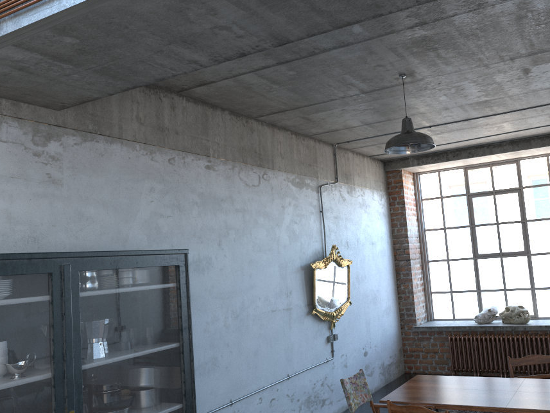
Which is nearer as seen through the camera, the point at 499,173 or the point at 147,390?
the point at 147,390

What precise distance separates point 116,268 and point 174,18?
6.08 feet

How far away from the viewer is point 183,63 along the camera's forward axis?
3615 mm

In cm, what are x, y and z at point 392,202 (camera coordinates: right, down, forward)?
(220, -8, 1058)

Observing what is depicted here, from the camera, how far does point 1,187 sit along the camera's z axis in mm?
3993

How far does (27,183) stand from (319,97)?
3.22m

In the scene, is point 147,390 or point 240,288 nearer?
point 147,390

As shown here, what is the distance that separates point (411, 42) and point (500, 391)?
3.08 m

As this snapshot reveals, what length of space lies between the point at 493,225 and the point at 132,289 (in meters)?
7.99

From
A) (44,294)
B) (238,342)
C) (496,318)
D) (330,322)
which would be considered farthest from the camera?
(496,318)

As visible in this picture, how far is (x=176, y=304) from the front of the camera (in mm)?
4526

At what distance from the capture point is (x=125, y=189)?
16.3 ft

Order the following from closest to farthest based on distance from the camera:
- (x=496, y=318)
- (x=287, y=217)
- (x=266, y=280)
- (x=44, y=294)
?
(x=44, y=294), (x=266, y=280), (x=287, y=217), (x=496, y=318)

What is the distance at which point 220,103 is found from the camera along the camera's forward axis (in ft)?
20.3

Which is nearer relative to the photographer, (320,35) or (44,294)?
(44,294)

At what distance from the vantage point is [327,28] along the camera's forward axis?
321cm

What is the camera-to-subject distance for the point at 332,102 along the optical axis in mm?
6437

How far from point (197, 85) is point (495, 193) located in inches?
271

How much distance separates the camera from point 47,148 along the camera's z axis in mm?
4349

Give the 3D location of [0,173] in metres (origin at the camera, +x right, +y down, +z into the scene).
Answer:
(-1.90, -0.23, 4.00)

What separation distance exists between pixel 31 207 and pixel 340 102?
3.59 meters

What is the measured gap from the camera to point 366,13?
9.97 feet

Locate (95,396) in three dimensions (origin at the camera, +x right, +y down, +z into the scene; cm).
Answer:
(-117, 124, 378)
